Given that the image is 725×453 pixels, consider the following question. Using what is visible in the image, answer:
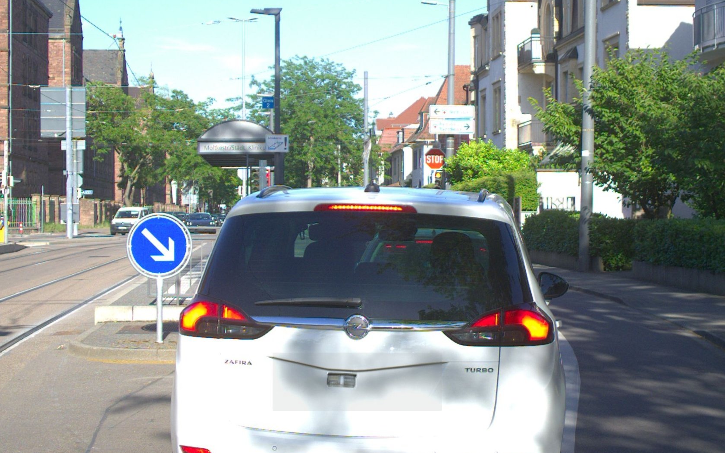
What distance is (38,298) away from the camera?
25.0 meters

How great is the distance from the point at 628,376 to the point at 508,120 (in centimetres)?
5679

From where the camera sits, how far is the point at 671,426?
11.0 metres

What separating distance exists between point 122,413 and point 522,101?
57.1 meters

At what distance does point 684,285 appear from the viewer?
28193mm

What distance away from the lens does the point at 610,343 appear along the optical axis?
17500mm

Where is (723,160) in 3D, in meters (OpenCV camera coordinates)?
(6.99, -1.28, 28.69)

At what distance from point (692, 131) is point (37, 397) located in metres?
20.3

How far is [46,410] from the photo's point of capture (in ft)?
37.0

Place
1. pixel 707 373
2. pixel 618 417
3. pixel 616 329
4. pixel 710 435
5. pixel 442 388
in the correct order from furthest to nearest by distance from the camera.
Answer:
pixel 616 329 > pixel 707 373 > pixel 618 417 > pixel 710 435 > pixel 442 388

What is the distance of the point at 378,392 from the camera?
251 inches

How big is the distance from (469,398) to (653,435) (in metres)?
4.60

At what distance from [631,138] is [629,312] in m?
12.5

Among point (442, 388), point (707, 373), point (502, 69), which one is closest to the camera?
point (442, 388)

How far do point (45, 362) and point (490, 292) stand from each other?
909 centimetres

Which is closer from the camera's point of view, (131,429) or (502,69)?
(131,429)

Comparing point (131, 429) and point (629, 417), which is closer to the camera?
point (131, 429)

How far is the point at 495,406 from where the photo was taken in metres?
6.25

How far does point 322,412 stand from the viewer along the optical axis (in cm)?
627

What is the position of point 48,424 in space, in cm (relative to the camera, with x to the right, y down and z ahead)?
(-223, 140, 1048)

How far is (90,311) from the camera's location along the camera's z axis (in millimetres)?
21803

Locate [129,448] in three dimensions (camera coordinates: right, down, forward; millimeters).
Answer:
(-1476, 1401, 9344)

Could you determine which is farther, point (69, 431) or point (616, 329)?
point (616, 329)
